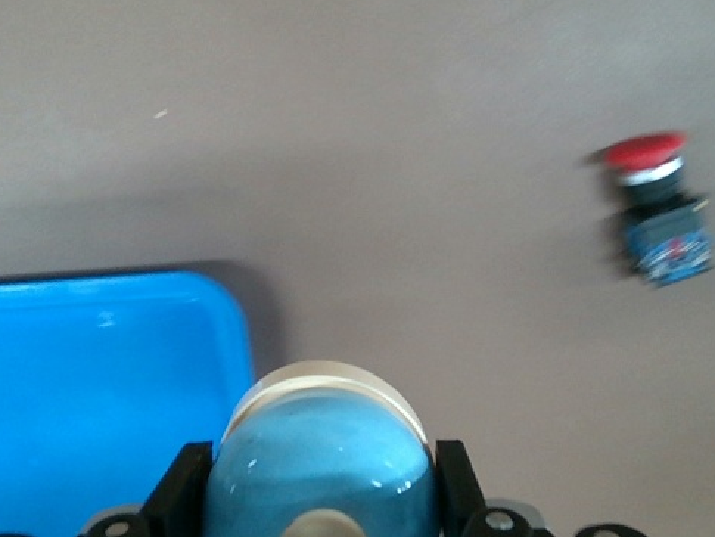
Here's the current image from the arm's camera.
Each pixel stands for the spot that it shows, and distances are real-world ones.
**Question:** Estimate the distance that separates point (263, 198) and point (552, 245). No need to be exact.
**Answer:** Estimated: 17cm.

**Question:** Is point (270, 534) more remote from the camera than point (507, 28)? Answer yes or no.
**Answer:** No.

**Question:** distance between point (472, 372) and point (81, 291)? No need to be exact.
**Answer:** I get 24cm.

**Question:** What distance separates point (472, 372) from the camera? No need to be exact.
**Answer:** Estimated at 36cm.

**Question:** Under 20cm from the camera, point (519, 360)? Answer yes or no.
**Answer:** No.

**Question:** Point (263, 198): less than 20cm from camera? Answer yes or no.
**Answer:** No.

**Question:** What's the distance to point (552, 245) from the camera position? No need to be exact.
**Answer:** Maybe 34cm.

